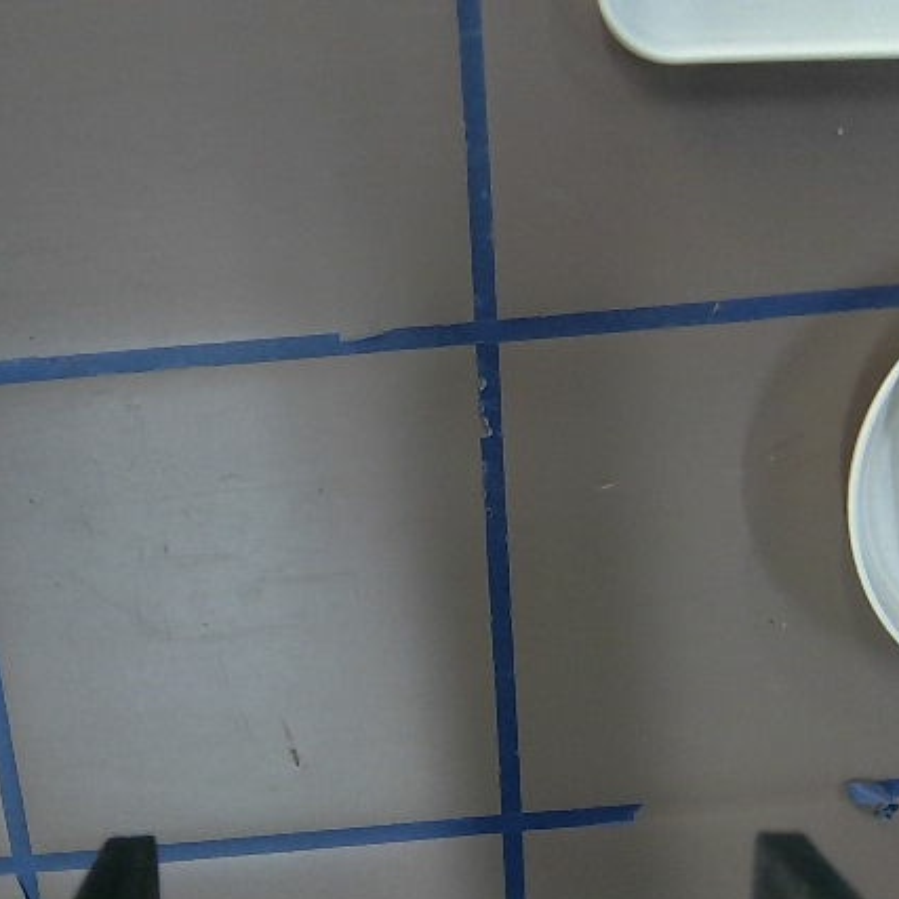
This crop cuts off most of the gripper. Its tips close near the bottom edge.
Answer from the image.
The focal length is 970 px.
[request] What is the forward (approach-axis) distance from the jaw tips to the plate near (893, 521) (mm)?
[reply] 279 millimetres.
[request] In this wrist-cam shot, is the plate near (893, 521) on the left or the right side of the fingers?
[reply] Right.
